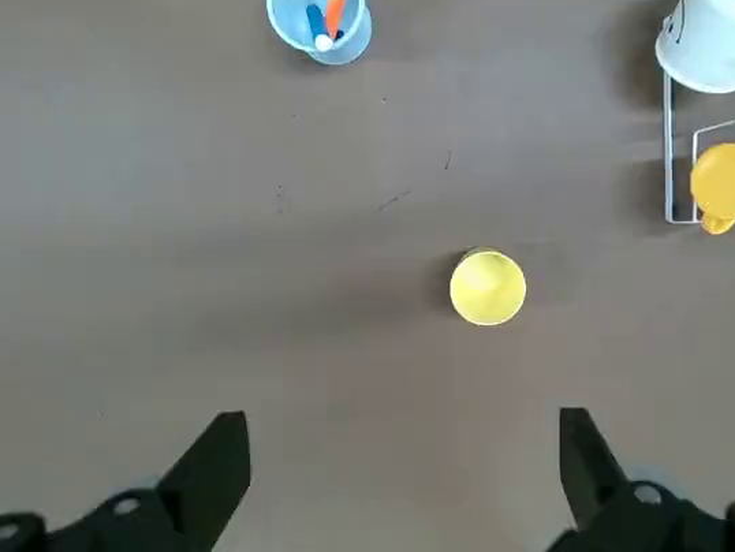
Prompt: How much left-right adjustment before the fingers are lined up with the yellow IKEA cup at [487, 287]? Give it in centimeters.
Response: Right by 5.8 centimeters.

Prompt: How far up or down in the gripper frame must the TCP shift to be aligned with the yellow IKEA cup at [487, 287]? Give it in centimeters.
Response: Down by 5.3 centimeters.

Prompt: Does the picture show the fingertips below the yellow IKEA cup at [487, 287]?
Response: Yes.

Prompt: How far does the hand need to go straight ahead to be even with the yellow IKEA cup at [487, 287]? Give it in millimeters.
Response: 384 millimeters.

